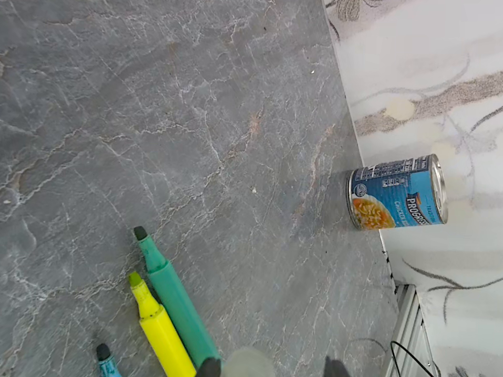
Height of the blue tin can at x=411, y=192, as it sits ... 4.3 in
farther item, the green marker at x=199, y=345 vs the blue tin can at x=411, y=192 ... the blue tin can
